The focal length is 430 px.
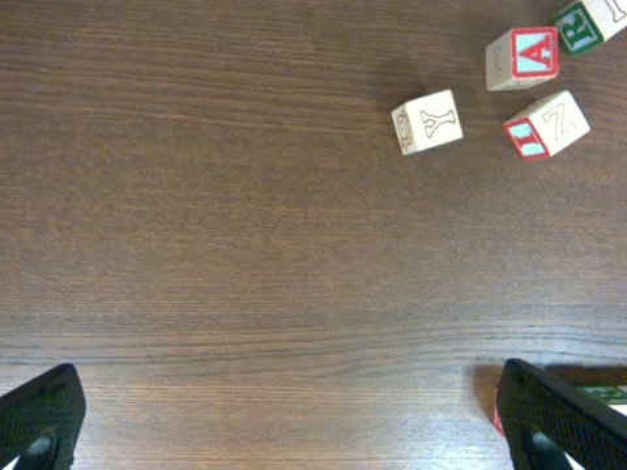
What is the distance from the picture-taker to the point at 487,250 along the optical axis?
11.95 inches

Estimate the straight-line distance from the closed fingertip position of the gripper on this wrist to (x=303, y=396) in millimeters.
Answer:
216

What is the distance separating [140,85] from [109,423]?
22.9 centimetres

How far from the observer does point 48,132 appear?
0.867 feet

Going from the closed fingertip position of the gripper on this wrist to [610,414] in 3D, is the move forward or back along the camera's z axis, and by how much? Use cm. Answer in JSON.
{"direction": "back", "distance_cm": 1.9}

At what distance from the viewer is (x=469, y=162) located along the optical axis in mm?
297

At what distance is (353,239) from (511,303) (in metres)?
0.124

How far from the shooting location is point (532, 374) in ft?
0.290

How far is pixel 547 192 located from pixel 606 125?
63mm

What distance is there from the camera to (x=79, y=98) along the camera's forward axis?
26.5 cm

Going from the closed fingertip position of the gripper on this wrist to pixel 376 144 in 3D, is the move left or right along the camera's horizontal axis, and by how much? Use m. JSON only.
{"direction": "right", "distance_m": 0.048}

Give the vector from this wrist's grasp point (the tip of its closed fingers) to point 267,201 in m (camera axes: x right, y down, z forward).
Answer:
(-0.026, -0.056, 0.189)

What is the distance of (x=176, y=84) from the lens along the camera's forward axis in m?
0.271

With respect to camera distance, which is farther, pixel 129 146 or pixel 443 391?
pixel 443 391

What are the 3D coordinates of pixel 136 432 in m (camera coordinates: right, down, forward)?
(-0.122, 0.137, 0.285)

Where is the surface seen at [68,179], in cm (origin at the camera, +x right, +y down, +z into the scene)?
(-16.0, -3.6, 26.8)

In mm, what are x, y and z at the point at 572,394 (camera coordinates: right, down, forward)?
(48, 30, 81)

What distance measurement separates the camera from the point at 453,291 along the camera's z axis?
303 mm

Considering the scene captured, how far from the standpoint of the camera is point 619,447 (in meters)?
0.065

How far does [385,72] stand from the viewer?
286 millimetres

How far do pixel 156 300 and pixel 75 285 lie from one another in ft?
0.177

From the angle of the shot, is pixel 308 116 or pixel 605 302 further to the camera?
pixel 605 302

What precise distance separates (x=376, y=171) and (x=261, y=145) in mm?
79
